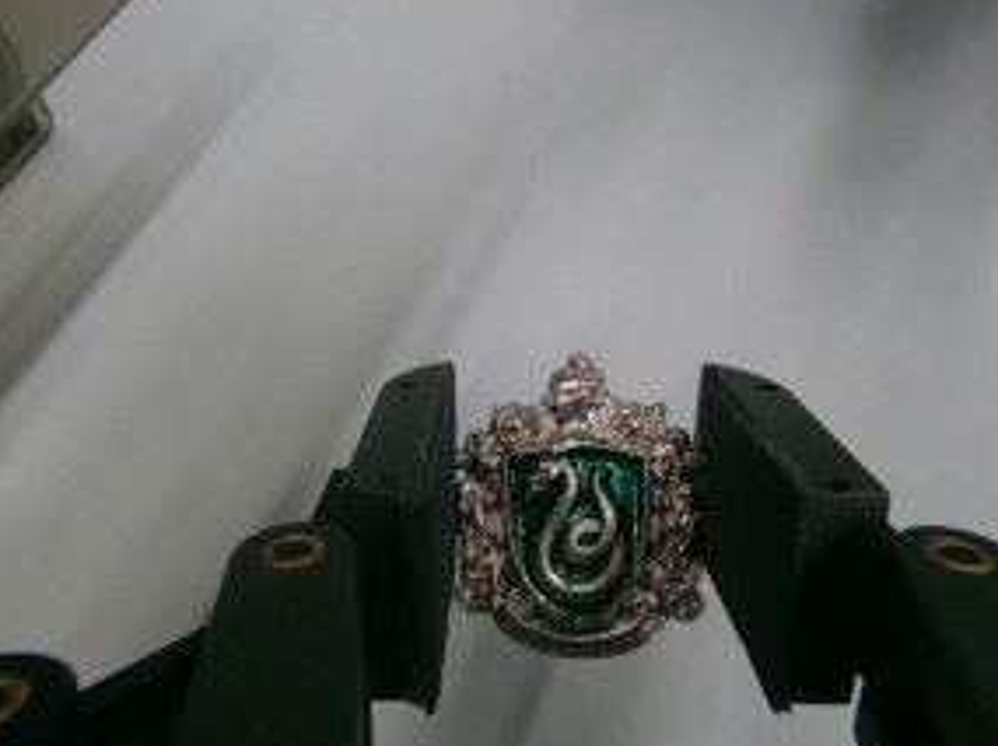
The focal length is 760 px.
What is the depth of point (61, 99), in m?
0.18
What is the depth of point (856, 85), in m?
0.20
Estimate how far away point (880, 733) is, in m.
0.07
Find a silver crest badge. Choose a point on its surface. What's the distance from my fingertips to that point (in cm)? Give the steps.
Where the fingertips would meet: pixel (576, 429), depth ≈ 11.4 cm
Silver crest badge: pixel (579, 569), depth ≈ 8.4 cm
Forward = object depth - fingertip depth = 8.4 - 11.4 = -3.0 cm
Right of the fingertips ≈ -0.2 cm
Down from the fingertips ≈ 1.3 cm
Straight-line distance = √(forward² + right² + down²) = √((-3.0)² + (-0.2)² + 1.3²) = 3.3 cm
